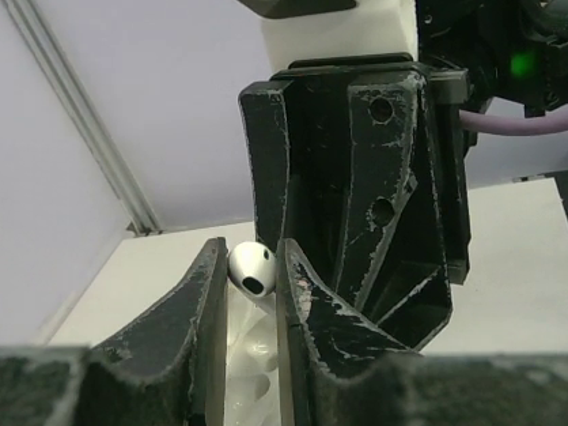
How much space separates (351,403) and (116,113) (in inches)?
35.78

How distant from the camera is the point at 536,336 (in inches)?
20.46

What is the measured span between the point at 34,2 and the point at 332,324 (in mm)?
883

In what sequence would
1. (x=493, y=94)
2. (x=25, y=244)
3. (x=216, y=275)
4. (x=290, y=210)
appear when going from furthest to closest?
1. (x=25, y=244)
2. (x=493, y=94)
3. (x=290, y=210)
4. (x=216, y=275)

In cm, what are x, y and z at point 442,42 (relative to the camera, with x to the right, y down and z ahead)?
(7.4, -7.9, 24.5)

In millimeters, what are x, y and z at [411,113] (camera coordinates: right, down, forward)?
(39, -31, 163)

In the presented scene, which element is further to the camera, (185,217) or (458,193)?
(185,217)

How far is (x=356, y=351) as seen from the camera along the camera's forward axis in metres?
0.076

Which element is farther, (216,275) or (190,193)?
(190,193)

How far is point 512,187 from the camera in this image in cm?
71.3

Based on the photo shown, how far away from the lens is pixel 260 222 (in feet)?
0.651

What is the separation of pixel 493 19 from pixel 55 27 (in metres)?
0.760

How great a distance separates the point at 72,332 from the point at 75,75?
0.414 metres

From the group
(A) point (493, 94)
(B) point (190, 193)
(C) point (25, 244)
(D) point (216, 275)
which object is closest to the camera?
(D) point (216, 275)

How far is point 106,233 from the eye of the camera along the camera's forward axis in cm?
93.4

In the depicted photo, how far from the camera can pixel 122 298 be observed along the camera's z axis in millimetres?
804

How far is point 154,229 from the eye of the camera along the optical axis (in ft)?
3.322

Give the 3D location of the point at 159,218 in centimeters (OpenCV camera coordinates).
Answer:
(-23.9, 1.0, 100.9)

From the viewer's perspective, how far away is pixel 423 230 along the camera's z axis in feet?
0.637

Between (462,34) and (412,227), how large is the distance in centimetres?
11.3

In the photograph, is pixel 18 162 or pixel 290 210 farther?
pixel 18 162

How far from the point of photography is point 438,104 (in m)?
0.178

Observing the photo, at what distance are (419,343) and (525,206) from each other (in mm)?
538
